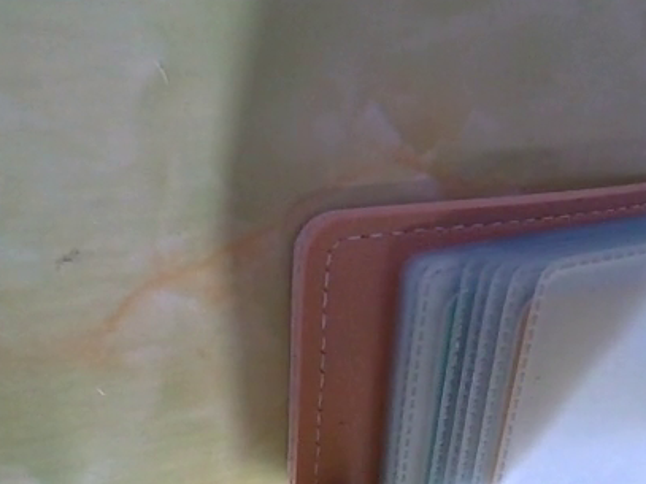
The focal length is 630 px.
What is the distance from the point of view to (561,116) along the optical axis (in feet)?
0.288

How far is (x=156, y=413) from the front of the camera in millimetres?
75

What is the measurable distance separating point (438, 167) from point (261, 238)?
25 millimetres

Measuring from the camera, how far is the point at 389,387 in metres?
0.084

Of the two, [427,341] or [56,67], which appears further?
[427,341]

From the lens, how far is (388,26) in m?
0.072

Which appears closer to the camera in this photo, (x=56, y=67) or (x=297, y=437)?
(x=56, y=67)

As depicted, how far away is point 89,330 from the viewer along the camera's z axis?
0.222 feet

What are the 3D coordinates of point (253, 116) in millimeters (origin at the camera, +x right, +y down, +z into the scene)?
(-7, -13, 68)

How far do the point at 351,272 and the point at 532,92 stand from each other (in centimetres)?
3.5

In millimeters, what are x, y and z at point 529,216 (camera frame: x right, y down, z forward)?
(29, -4, 89)

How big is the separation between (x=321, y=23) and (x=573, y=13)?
0.120 feet

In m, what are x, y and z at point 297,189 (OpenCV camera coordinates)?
(-0.003, -0.006, 0.073)

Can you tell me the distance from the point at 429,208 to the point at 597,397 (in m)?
0.041

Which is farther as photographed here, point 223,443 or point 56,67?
point 223,443

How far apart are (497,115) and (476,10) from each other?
14mm

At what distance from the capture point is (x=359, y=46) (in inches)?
2.79

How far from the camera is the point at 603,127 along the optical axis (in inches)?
3.63

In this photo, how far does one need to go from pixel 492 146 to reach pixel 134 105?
4.7 centimetres

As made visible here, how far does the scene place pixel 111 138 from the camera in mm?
62

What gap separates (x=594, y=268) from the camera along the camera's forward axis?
0.271ft
